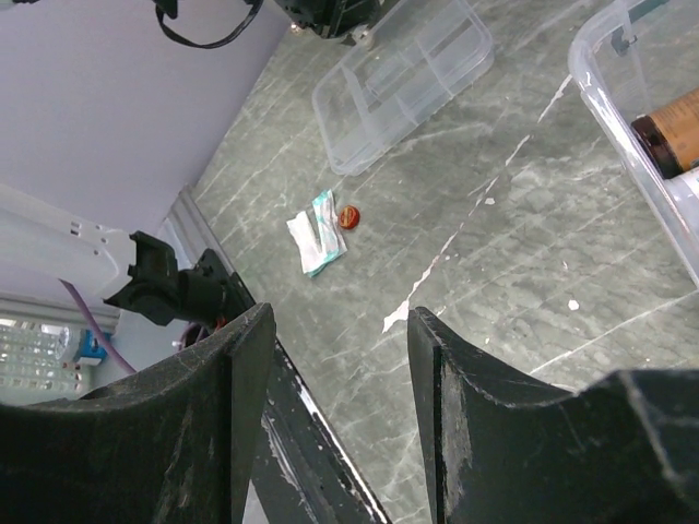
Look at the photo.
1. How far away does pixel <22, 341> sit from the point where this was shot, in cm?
About 75.7 centimeters
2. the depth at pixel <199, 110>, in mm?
About 718 millimeters
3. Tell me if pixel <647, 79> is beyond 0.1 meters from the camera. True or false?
True
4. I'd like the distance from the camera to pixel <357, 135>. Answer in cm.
About 50.4 centimeters
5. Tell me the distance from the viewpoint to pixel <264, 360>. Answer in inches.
About 5.1 inches
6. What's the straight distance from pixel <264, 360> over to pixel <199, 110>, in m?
About 0.695 meters
